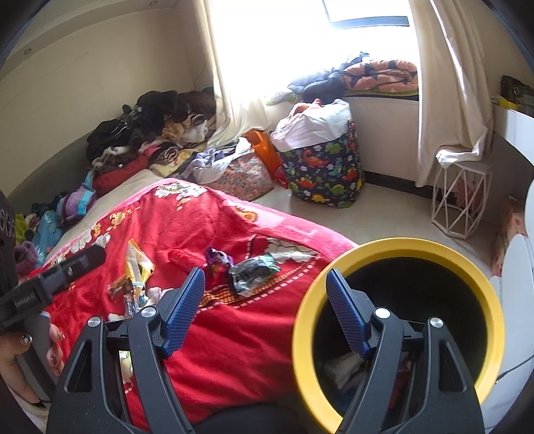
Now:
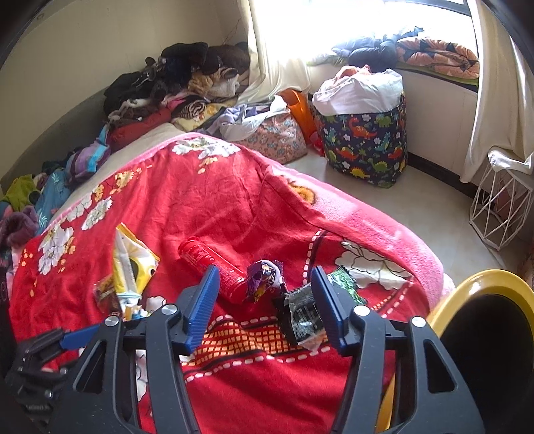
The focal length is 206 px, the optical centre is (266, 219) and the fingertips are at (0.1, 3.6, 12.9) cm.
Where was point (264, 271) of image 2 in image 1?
[214, 251]
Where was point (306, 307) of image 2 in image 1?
[242, 273]
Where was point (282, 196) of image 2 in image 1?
[231, 217]
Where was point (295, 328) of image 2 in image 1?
[236, 285]
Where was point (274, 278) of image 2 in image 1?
[223, 259]
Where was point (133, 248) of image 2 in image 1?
[138, 255]
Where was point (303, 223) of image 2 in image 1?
[244, 232]
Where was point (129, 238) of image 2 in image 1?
[136, 248]
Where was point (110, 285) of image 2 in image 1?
[122, 283]
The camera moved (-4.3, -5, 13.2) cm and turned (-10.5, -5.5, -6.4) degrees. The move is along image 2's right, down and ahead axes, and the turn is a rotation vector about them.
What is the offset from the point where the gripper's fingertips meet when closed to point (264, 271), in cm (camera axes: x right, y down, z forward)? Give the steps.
In image 1: (214, 251)
Lens distortion: small
With the camera's turn undone = (214, 251) rotated by (10.5, 5.5, 6.4) degrees = (234, 208)
Disparity in y = 208 - 271 = -63 px
Pixels from centre = 208 - 219 = -11 px
Depth = (focal length * move down - pixels from centre * move ahead) / disparity = (206 * (-5) - (-11) * 13.2) / (-63) = (-1030 - (-145.2)) / (-63) = -884.8 / (-63) = 14.0 cm
Right of the camera = (x - centre x) * depth / focal length = (264 - 266) * 14.0 / 206 = -0.1 cm
Down from the camera = (y - centre y) * depth / focal length = (271 - 219) * 14.0 / 206 = 3.5 cm
From the fingertips = (right, down, depth) - fingertips = (-0.1, 3.5, 14.0) - (0.1, 3.6, 12.9) = (-0.2, -0.1, 1.1) cm
Between the fingers? maybe
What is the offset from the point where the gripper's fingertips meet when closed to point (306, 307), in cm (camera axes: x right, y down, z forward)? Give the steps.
In image 1: (242, 273)
Lens distortion: small
With the camera's turn undone = (242, 273) rotated by (10.5, 5.5, 6.4) degrees = (259, 232)
Disparity in y = 232 - 307 = -75 px
Pixels from centre = 232 - 219 = 13 px
Depth = (focal length * move down - pixels from centre * move ahead) / disparity = (206 * (-5) - 13 * 13.2) / (-75) = (-1030 - 171.6) / (-75) = -1201.6 / (-75) = 16.0 cm
Right of the camera ~ 3.5 cm
Down from the camera ~ 7.5 cm
From the fingertips = (right, down, depth) - fingertips = (3.5, 7.5, 16.0) - (0.1, 3.6, 12.9) = (3.4, 3.9, 3.1) cm
Between the fingers? no
